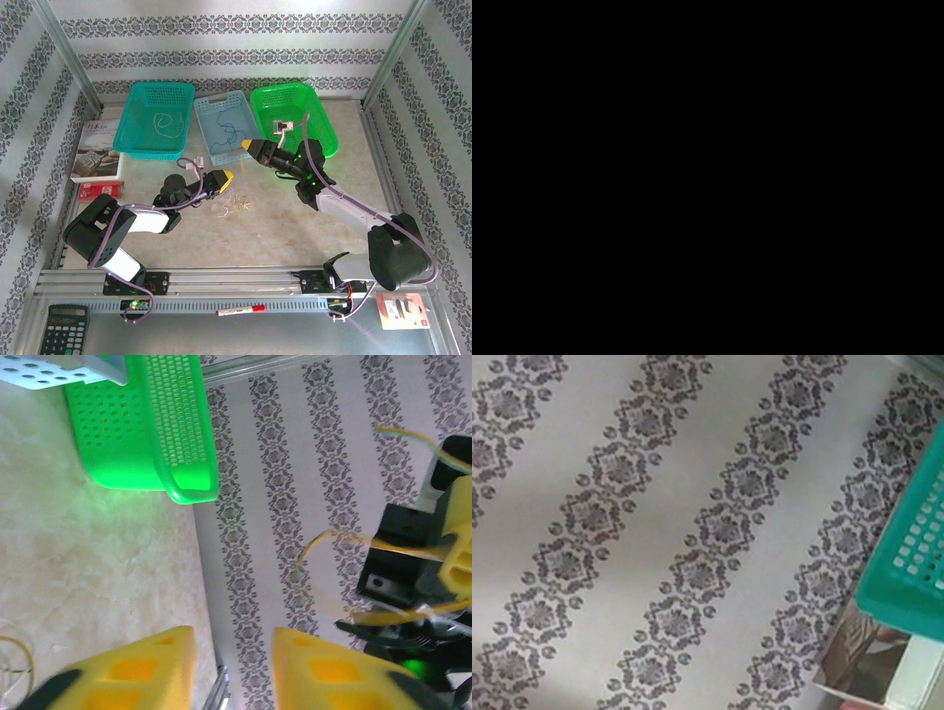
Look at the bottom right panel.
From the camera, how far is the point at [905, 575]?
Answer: 57 centimeters.
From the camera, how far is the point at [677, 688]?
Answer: 74 centimeters.
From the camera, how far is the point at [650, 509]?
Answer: 74 centimeters.
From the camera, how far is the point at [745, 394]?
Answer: 77 centimeters.
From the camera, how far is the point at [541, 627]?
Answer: 71 centimeters.
